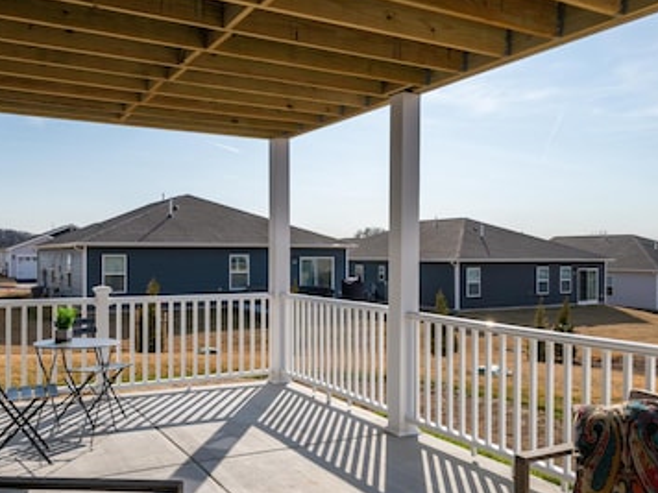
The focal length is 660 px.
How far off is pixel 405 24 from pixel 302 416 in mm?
3334

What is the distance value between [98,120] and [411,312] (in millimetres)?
3368

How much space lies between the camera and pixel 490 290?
21466 millimetres

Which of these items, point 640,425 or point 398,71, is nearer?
point 640,425

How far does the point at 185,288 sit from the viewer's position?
749 inches

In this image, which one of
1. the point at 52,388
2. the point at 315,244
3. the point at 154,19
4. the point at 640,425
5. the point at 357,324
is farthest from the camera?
the point at 315,244

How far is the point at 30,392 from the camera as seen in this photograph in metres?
4.60

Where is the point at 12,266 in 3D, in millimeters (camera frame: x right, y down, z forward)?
(-15359, 1001, 32224)

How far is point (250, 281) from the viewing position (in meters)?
19.9

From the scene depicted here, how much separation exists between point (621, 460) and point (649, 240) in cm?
1820

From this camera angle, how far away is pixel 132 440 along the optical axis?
16.0 ft

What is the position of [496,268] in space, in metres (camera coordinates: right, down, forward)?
(5.53, 0.74, 21.60)

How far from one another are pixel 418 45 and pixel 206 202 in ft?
55.6

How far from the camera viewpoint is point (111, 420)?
546 centimetres

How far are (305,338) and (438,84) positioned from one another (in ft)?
9.56

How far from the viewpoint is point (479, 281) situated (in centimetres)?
2128

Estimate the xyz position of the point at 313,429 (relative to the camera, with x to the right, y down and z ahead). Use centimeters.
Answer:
(-12, 145, 518)

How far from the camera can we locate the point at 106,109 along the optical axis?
230 inches

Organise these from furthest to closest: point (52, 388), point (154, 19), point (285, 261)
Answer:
1. point (285, 261)
2. point (52, 388)
3. point (154, 19)

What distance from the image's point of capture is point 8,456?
451 centimetres

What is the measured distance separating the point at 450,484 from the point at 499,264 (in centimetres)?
1840

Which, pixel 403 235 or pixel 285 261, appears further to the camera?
pixel 285 261

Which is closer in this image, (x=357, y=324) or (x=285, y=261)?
(x=357, y=324)
